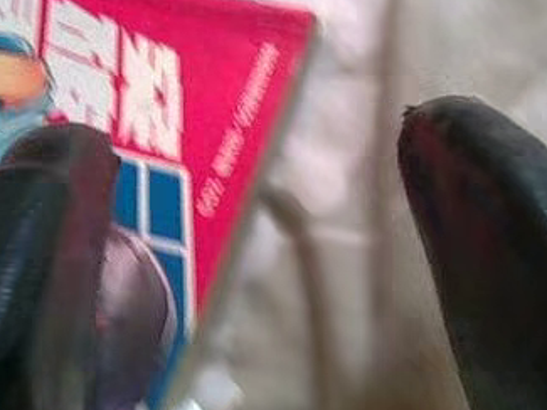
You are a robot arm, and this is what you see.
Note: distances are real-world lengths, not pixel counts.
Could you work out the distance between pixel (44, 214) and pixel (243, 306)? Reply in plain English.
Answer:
~8.1 cm
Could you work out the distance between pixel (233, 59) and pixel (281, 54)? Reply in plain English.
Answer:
~1.2 cm
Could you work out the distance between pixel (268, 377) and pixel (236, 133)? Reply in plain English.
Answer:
~5.7 cm
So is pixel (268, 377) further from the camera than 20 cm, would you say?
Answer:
No
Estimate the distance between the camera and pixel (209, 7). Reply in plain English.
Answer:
The depth is 17.7 cm.
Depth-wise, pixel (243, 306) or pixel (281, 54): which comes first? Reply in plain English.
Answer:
Pixel (243, 306) is in front.
